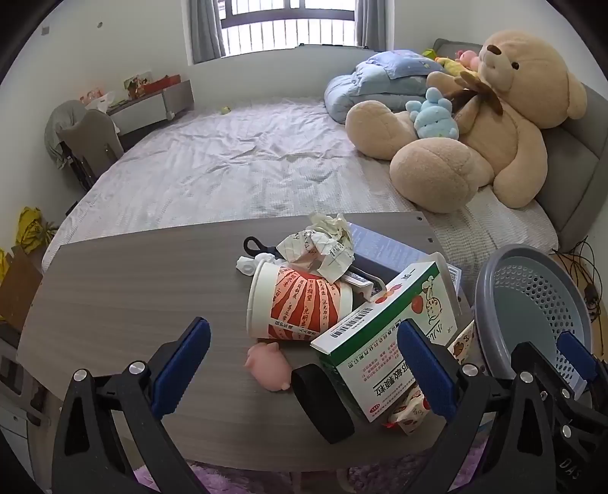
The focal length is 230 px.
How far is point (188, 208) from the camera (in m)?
0.524
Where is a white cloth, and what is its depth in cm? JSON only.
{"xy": [277, 158], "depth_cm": 67.9}
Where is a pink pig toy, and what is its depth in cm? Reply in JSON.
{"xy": [266, 364], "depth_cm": 17.4}
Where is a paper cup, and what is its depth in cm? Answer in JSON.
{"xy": [290, 304], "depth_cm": 17.4}
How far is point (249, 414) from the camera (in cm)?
16.6
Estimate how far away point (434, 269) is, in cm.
18.0
